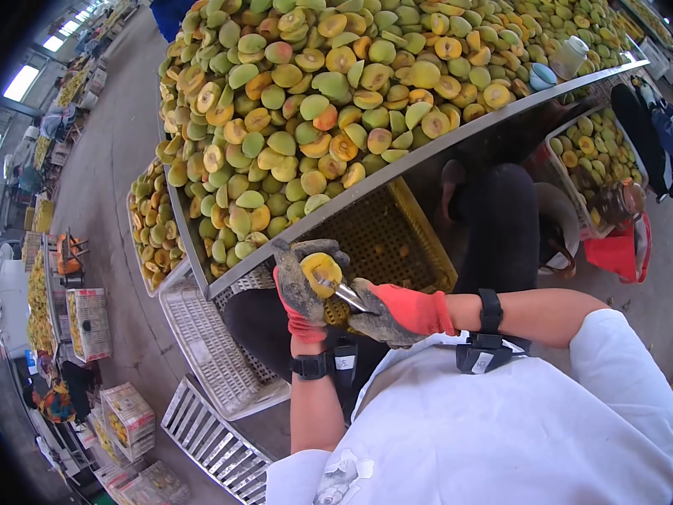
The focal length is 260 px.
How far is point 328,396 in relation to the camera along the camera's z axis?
328 millimetres

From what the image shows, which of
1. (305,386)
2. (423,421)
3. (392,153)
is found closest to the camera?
(423,421)

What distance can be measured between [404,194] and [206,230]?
1.648 feet

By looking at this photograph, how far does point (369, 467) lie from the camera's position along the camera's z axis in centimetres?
18.0

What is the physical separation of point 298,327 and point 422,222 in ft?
1.368

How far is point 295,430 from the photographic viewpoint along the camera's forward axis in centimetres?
31.1

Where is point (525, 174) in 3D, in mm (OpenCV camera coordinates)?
(341, -149, 366)

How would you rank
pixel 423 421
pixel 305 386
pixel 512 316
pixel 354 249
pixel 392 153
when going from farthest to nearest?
pixel 354 249
pixel 392 153
pixel 305 386
pixel 512 316
pixel 423 421

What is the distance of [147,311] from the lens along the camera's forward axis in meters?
1.145

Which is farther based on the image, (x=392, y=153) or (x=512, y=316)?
(x=392, y=153)

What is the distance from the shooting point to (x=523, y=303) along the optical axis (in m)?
0.240

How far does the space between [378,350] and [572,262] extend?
0.583 m

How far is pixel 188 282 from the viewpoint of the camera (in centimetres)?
90.2

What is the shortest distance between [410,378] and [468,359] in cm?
9.2

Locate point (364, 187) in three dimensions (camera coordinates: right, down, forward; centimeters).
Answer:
(4.9, -11.9, 45.9)

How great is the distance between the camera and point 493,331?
24.5cm

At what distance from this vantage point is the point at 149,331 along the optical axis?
3.696 feet

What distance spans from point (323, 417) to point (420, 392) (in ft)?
0.468

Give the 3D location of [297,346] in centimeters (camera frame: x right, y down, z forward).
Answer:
(-5.6, 12.9, 33.7)

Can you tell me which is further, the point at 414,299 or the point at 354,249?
the point at 354,249

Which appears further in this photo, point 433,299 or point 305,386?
point 305,386

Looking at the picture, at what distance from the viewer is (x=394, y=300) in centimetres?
29.9

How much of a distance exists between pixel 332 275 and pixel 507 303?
0.742ft
